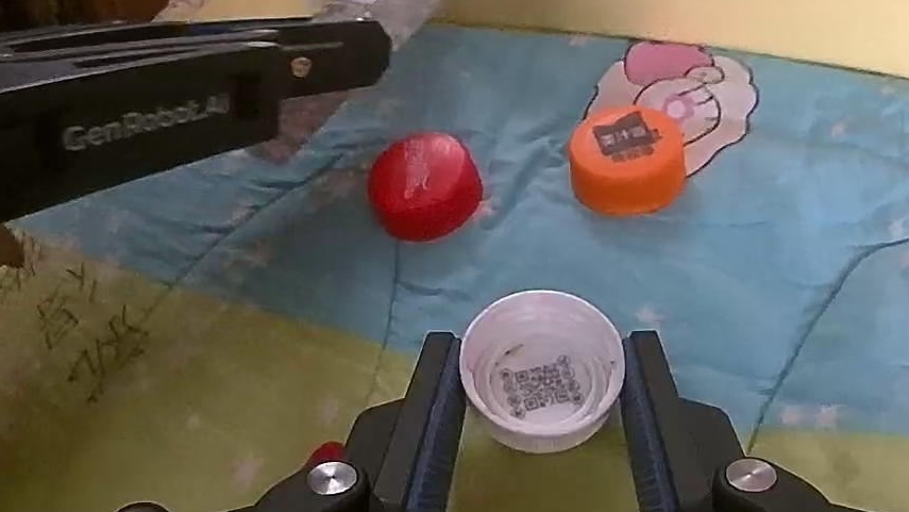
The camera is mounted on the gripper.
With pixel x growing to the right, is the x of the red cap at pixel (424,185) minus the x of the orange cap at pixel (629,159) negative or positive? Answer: negative
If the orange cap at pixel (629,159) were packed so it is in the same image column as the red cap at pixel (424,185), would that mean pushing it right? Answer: no
